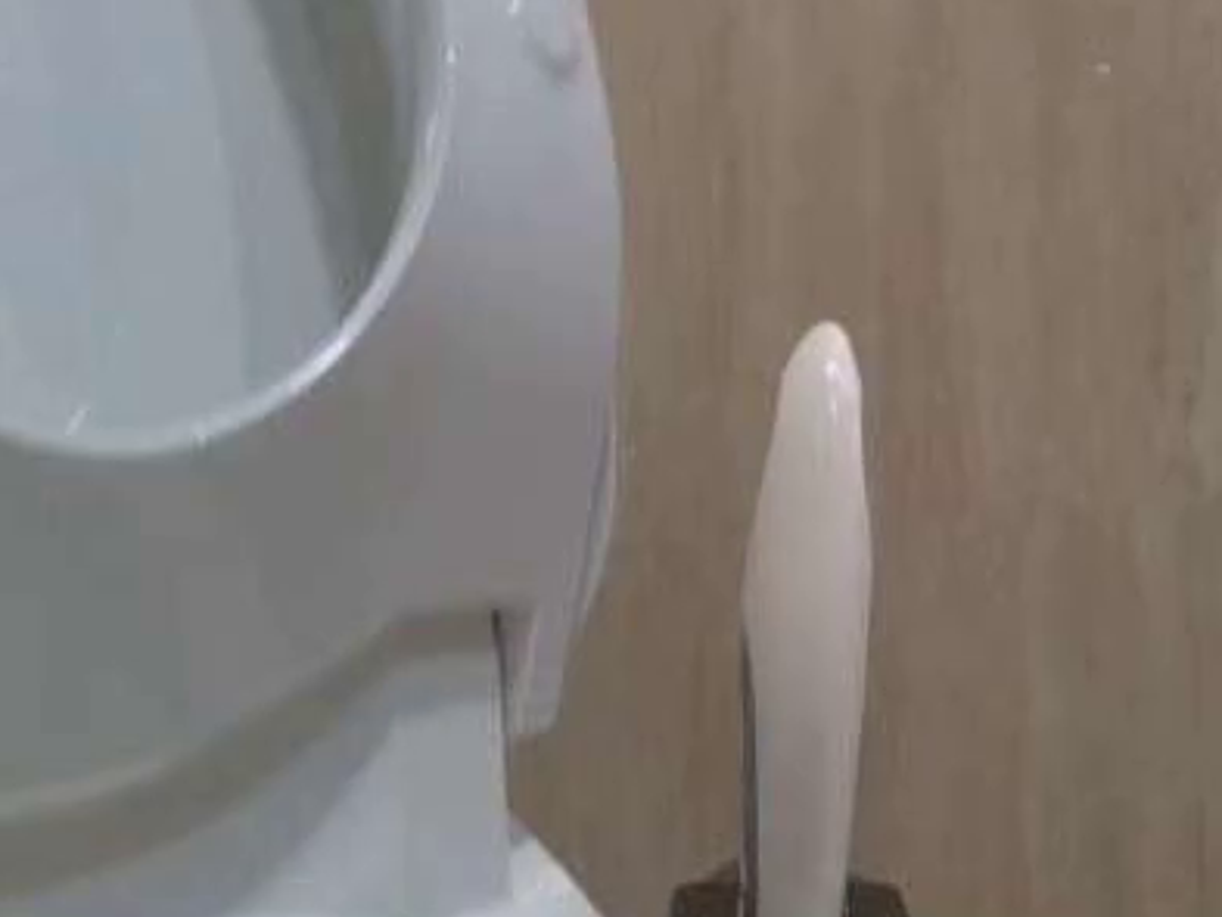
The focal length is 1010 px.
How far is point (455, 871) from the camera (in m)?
0.38
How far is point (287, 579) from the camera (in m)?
0.30
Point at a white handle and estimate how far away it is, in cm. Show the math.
Pixel: (810, 529)
Edge pixels: (750, 676), (862, 676)
Apparent size = 862 − 750 = 112 px
True size ≈ 1.9 cm
Depth = focal length × true size / apparent size = 1010 × 1.9 / 112 = 17.1 cm
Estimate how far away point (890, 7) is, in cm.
64.5
